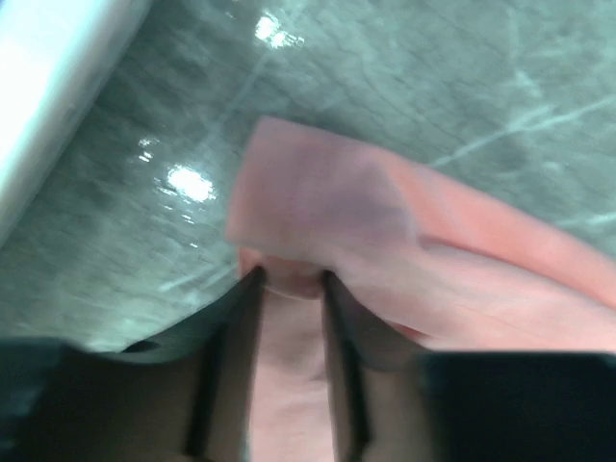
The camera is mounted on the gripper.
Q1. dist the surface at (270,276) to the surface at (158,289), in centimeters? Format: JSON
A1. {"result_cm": 4.7}

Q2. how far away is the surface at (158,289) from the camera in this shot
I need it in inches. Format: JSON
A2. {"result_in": 6.0}

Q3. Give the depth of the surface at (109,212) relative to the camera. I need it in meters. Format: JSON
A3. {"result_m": 0.139}

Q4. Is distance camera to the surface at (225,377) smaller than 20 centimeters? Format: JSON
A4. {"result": true}

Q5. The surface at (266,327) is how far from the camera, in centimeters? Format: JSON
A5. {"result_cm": 15.6}

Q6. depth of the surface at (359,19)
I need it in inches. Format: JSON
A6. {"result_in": 4.8}

